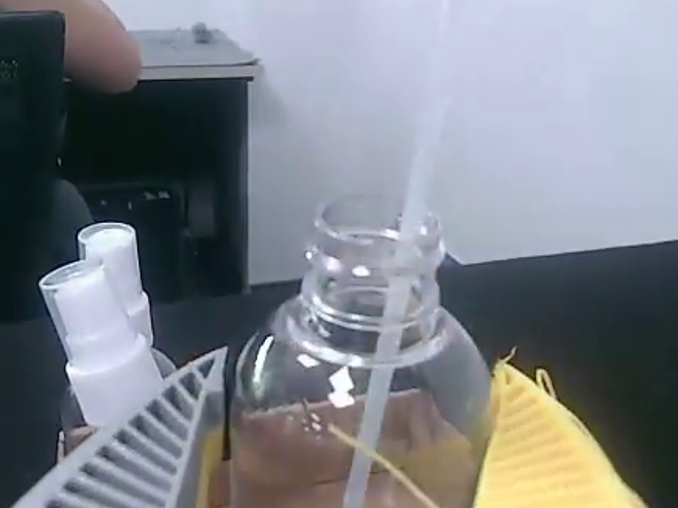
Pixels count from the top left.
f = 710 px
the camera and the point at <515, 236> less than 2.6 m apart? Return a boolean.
True
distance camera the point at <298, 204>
1.95 m
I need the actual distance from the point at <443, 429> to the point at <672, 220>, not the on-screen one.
0.86 m
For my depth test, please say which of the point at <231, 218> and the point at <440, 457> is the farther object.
The point at <231, 218>
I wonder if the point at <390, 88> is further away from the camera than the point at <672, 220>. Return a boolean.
True
